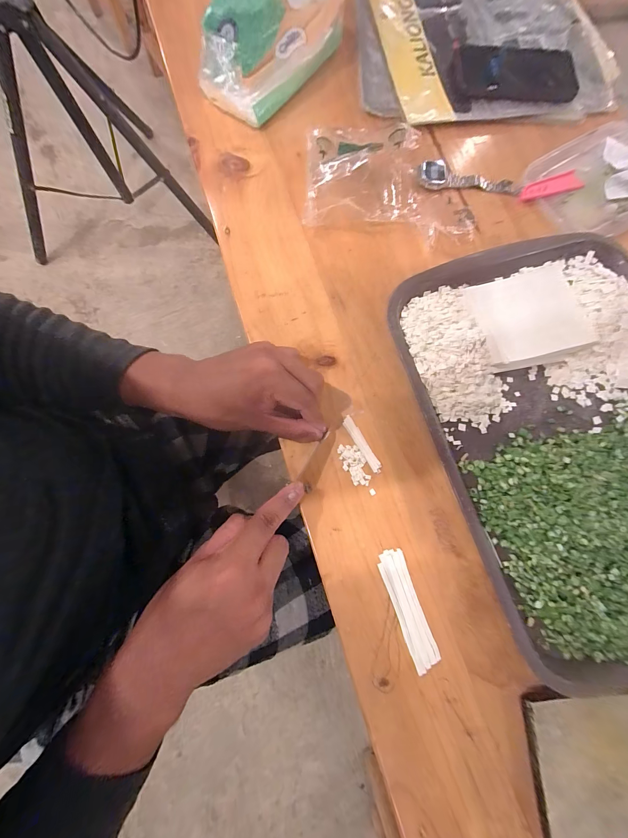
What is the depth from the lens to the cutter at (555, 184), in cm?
37.8
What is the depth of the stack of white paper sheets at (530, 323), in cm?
32.5
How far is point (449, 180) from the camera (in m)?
0.37
